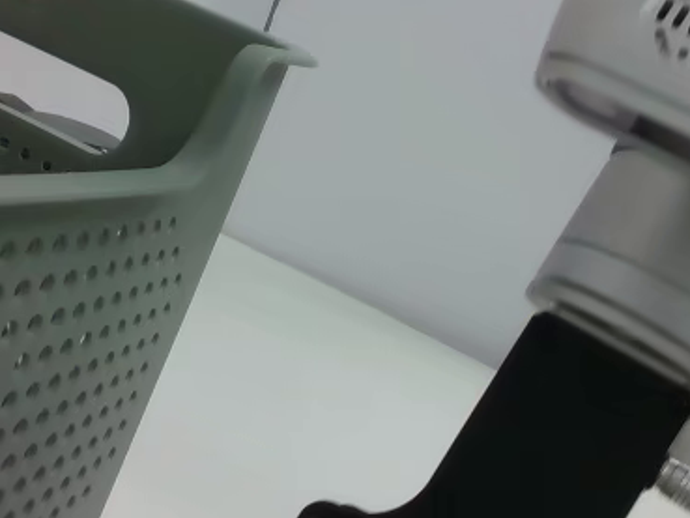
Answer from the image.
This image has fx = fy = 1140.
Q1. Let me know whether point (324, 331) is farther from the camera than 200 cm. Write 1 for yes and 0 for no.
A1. 0

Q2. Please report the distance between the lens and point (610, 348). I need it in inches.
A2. 10.4 in

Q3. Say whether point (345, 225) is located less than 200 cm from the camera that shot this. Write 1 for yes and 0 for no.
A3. 1

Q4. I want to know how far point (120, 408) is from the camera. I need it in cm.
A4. 33.5 cm

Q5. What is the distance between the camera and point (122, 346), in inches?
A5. 12.3 in

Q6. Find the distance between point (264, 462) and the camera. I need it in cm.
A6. 53.5 cm

